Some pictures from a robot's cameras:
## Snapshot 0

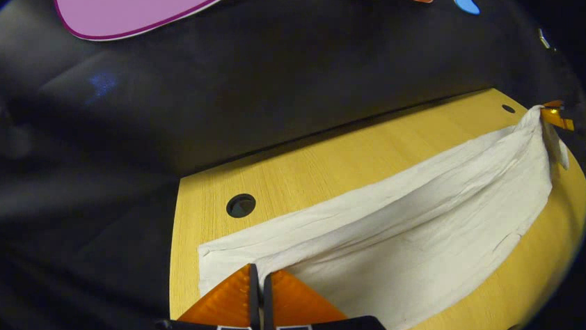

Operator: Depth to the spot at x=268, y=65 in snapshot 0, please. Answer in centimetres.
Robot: 30.0 cm, roughly.
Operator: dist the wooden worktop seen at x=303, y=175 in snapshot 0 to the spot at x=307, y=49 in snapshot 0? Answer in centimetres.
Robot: Around 24.8 cm.
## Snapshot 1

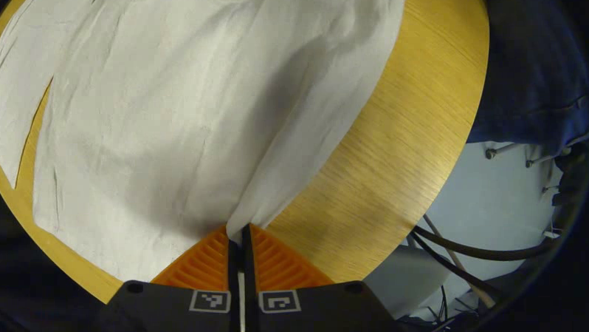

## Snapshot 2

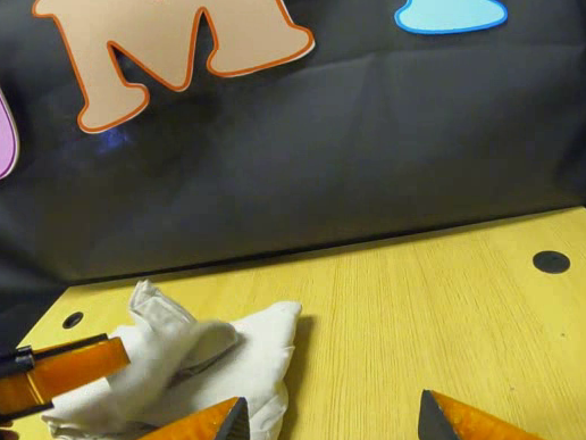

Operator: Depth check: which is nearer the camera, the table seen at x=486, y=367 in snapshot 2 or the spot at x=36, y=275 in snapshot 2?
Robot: Pretty sure it's the table seen at x=486, y=367 in snapshot 2.
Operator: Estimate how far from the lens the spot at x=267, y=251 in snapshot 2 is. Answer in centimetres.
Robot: It's 61.3 cm away.
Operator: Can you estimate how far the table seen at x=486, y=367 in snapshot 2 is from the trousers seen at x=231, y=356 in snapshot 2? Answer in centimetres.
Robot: approx 29.7 cm
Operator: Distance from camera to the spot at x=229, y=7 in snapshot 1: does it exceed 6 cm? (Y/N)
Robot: Y
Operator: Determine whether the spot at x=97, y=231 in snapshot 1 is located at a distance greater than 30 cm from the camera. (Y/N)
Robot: N
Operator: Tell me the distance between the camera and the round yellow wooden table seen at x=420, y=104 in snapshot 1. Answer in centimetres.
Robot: 14.4 cm, roughly.
